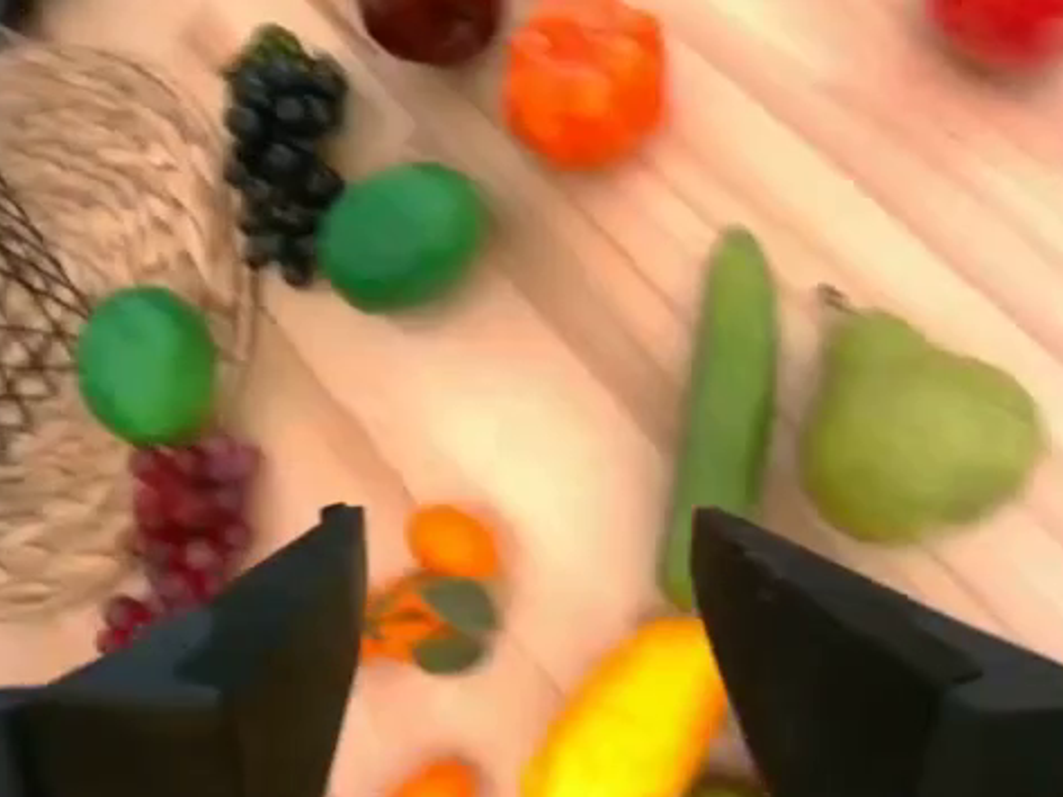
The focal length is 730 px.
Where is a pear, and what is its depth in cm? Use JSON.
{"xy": [922, 437], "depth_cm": 25.0}
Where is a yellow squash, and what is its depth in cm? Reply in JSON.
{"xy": [618, 762], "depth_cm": 29.0}
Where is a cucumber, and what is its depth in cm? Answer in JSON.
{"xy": [724, 449], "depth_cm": 30.5}
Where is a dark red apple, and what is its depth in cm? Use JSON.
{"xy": [433, 32], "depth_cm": 35.2}
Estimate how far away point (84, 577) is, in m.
0.434
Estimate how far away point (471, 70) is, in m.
0.396
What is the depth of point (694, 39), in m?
0.358
